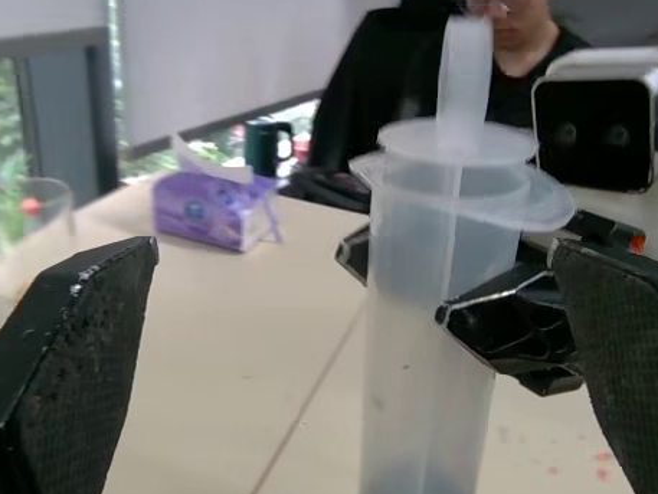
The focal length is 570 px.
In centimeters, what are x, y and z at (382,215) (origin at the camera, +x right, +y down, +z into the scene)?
(1.4, -0.9, 15.4)

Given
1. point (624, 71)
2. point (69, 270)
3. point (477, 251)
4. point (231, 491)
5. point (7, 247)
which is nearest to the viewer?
point (69, 270)

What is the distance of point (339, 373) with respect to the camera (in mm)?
464

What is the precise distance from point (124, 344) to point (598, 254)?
7.3 centimetres

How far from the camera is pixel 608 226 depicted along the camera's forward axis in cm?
20.0

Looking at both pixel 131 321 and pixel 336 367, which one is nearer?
pixel 131 321

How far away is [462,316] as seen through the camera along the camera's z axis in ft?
0.458

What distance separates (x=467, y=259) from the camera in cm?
14.5

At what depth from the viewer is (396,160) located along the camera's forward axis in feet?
0.476

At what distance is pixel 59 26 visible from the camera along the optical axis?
0.841 meters

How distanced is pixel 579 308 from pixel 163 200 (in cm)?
57.2

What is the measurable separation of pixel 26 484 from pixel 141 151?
1.078 meters

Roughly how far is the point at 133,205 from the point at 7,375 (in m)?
0.667

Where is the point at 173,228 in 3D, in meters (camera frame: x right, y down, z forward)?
(-0.174, -0.021, 0.626)

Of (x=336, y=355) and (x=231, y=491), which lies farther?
(x=336, y=355)

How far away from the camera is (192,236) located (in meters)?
0.623

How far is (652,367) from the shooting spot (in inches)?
2.95

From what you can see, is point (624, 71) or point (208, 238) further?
point (208, 238)

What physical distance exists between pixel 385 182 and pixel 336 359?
1.143ft

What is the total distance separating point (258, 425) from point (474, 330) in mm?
299

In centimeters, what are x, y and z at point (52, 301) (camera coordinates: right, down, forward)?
(-3.4, 0.7, 6.9)

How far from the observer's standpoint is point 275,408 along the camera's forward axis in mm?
423

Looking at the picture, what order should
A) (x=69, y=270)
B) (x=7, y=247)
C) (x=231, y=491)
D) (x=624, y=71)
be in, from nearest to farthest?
1. (x=69, y=270)
2. (x=624, y=71)
3. (x=231, y=491)
4. (x=7, y=247)
